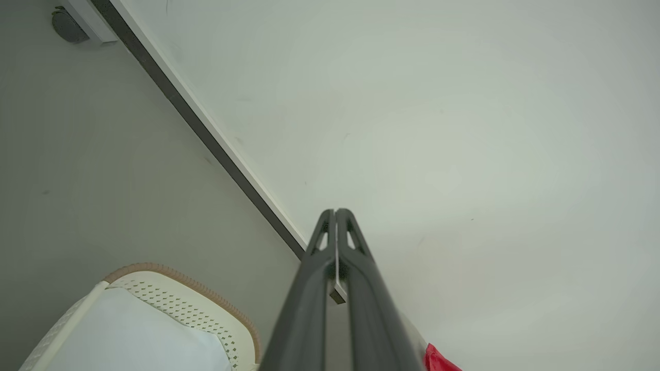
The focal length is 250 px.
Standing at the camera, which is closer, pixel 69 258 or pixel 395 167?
pixel 69 258

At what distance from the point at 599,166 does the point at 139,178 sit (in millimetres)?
1113

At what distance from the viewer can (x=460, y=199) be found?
72.8cm

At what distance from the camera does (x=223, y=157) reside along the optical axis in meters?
0.73

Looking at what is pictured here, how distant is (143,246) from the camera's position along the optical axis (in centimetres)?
48.1

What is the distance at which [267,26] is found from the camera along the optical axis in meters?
0.55

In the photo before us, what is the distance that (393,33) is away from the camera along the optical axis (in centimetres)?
52.9

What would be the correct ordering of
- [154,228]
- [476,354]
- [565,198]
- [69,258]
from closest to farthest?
[69,258], [154,228], [565,198], [476,354]

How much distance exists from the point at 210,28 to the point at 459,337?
1419mm

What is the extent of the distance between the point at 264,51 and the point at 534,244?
96.1 centimetres

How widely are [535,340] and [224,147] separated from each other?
144.1 centimetres

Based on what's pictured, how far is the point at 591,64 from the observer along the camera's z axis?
50.6 cm

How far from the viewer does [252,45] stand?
1.867ft

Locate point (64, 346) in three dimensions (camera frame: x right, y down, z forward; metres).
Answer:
(-0.334, 0.187, 0.289)

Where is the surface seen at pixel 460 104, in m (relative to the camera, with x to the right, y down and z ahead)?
(0.308, -0.222, 0.589)

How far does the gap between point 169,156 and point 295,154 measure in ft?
1.03

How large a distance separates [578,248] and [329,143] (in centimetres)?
84.9

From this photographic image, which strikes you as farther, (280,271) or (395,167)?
(280,271)

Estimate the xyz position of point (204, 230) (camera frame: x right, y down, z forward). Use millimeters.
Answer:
(-316, 82, 622)

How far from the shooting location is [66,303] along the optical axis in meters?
0.35

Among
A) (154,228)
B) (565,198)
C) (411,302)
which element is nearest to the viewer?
(154,228)

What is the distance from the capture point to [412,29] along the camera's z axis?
520mm

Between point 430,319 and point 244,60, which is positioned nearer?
point 244,60
